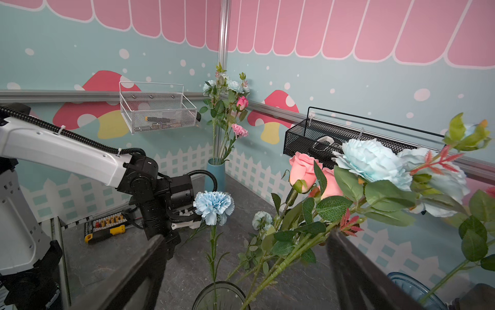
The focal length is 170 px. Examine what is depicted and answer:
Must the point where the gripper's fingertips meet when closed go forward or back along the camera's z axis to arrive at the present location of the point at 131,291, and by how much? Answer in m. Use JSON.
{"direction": "back", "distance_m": 0.025}

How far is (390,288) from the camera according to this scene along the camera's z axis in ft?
0.195

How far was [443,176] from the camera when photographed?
0.579 feet

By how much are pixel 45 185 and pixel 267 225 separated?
78.7 centimetres

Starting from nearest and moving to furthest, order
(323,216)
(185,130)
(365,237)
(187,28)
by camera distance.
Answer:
(323,216) → (365,237) → (187,28) → (185,130)

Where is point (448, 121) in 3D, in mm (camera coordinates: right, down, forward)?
(540, -70, 453)

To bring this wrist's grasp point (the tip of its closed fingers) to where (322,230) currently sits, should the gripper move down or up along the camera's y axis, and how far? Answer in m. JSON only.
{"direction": "down", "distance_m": 0.042}

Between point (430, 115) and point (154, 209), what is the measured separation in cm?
75.6

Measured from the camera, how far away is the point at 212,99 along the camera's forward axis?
749 mm

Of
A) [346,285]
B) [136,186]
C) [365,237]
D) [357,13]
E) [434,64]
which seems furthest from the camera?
[365,237]

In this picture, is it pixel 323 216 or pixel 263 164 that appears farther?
pixel 263 164

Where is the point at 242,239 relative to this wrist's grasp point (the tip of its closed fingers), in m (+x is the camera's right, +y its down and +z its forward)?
(-0.003, 0.268, 0.570)

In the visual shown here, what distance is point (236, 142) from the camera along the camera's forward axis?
1008mm

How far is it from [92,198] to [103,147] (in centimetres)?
51.0

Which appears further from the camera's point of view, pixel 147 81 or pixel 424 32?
pixel 147 81

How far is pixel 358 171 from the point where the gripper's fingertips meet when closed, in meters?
0.155

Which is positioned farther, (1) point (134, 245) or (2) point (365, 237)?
(2) point (365, 237)

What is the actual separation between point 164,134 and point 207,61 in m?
0.407

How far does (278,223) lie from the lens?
0.303 metres

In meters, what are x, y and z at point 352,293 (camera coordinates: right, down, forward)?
(0.049, 0.061, 0.079)

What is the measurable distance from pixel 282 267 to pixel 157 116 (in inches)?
24.33

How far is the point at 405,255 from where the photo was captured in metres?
0.568

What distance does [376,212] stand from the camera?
0.183 metres

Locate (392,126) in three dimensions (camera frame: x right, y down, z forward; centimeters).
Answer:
(45.6, -6.7, 52.7)

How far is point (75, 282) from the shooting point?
469 millimetres

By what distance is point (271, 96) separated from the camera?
0.792 m

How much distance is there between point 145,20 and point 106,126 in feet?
1.292
